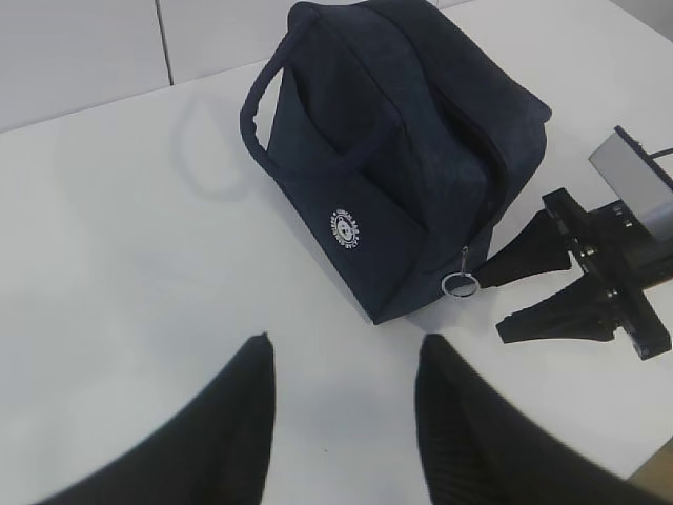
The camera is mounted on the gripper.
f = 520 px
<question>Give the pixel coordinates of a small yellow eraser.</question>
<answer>I don't see a small yellow eraser.</answer>
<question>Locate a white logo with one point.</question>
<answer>(345, 226)</answer>
